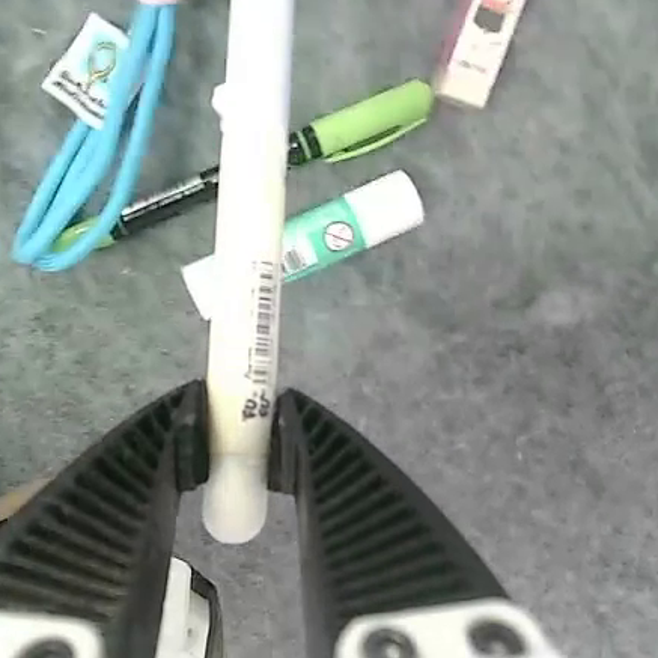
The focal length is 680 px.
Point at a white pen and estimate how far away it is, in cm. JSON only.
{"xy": [250, 210], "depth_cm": 13.5}
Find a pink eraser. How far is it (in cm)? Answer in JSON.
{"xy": [491, 15], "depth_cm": 22.0}
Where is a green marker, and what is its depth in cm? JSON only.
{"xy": [318, 142], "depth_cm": 22.3}
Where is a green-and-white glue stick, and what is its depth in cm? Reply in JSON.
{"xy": [341, 229], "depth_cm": 22.1}
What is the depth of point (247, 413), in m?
0.135
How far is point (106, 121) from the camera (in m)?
0.219
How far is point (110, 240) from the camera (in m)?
0.227
